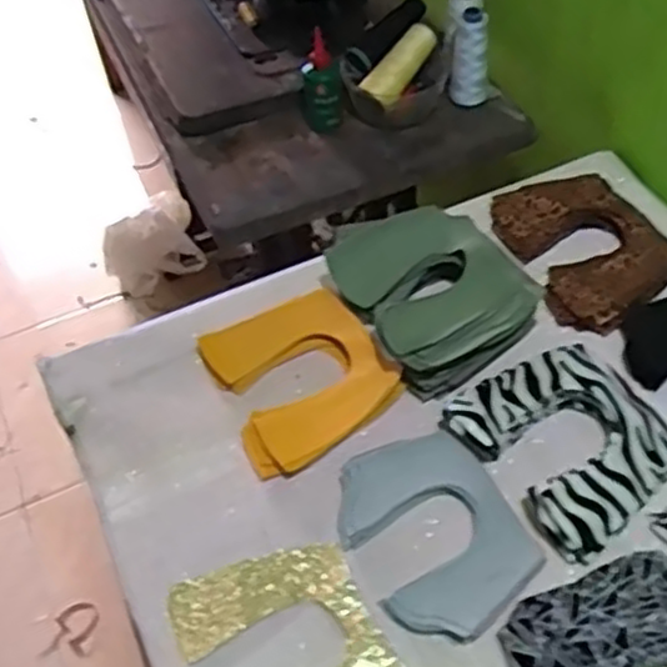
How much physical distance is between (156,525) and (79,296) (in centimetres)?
117.2

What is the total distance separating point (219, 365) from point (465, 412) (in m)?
0.22

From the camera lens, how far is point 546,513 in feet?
1.97

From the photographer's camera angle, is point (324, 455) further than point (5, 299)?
No

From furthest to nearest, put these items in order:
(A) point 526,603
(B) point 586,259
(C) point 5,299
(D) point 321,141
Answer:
(C) point 5,299 > (D) point 321,141 > (B) point 586,259 > (A) point 526,603

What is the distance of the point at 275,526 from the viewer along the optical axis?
2.116ft

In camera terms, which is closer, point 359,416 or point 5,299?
point 359,416

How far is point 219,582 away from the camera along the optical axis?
62.0 cm

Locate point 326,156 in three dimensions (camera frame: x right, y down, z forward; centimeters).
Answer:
(-0.8, -20.0, 94.0)

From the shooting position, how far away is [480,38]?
0.89 metres

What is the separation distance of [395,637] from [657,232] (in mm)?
443

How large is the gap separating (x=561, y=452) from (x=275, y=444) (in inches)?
8.85

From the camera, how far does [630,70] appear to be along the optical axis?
32.79 inches

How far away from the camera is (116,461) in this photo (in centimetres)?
70.1

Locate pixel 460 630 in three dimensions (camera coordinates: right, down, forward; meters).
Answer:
(0.087, 0.201, 0.582)

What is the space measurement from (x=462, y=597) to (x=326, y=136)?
21.58 inches

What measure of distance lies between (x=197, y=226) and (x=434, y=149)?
0.89 m

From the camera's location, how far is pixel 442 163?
0.91 metres

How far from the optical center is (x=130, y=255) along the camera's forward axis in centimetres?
170.9

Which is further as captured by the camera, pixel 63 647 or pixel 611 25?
pixel 63 647

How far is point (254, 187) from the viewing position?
0.92 metres

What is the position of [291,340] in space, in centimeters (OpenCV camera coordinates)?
(-3.6, 0.6, 75.0)

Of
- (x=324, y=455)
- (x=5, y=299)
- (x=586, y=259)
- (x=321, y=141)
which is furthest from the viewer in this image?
(x=5, y=299)
